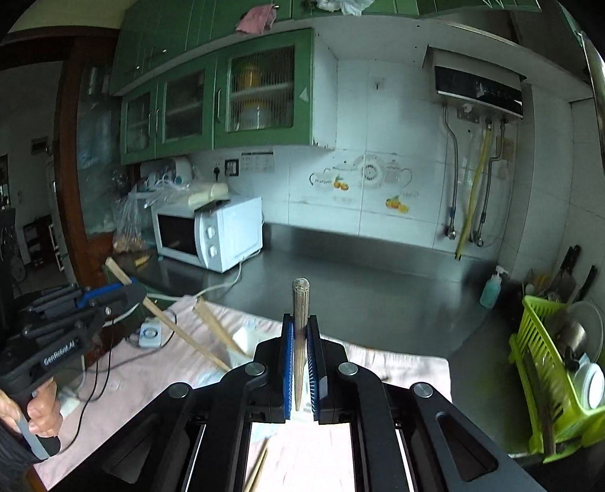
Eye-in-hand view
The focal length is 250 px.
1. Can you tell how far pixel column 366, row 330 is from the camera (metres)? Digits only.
0.639
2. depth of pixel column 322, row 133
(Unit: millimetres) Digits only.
755
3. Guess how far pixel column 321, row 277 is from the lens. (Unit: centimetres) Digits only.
92.5
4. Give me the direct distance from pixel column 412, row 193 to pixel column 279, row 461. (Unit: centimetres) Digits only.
96.9
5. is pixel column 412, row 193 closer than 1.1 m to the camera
Yep.
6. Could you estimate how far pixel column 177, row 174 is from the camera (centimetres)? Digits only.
108.2
